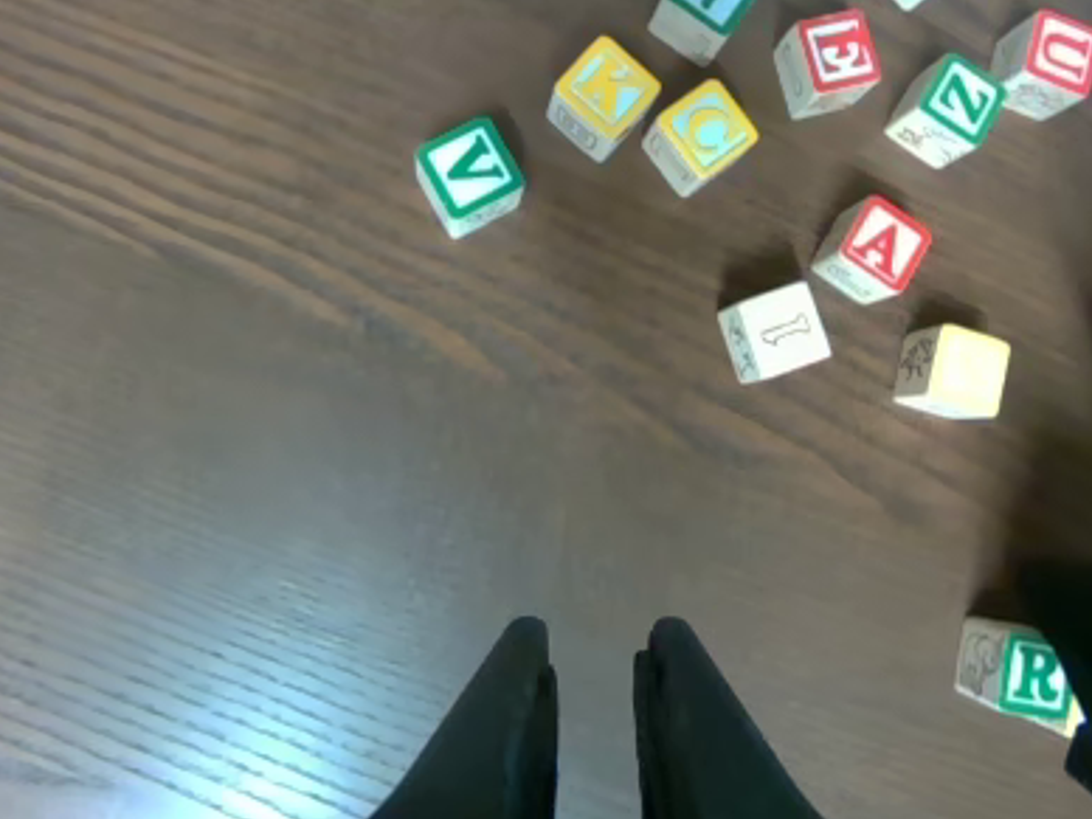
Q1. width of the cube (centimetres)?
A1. 3.7 centimetres

